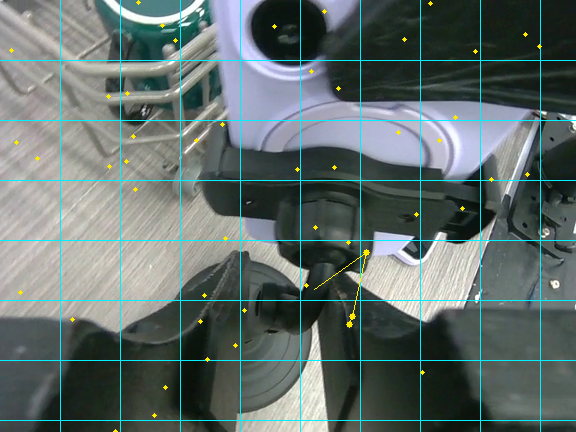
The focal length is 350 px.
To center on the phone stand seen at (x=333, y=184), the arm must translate right.
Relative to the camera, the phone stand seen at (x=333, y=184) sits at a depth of 0.095 m.
